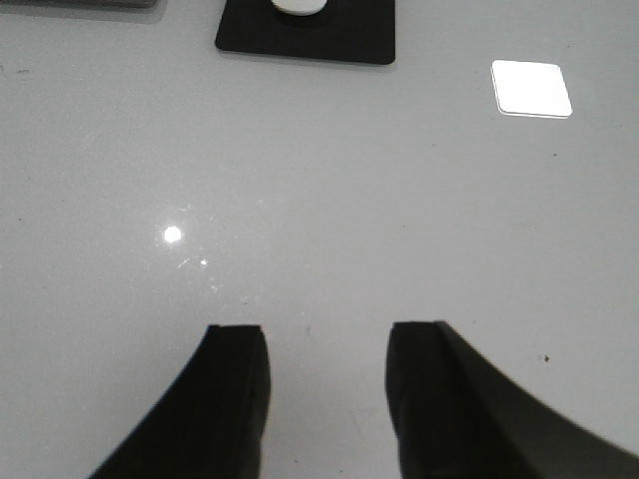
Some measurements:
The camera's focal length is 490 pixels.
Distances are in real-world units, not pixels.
How far is it from the point at column 463, row 456 over to the point at column 121, row 228?

Just about 31.6 centimetres.

How far is it from the point at column 39, row 114 over to the point at column 510, row 78?

Just about 40.5 centimetres.

How far is it from the point at column 233, row 278 over to the point at column 103, row 292?

Just about 8.3 centimetres.

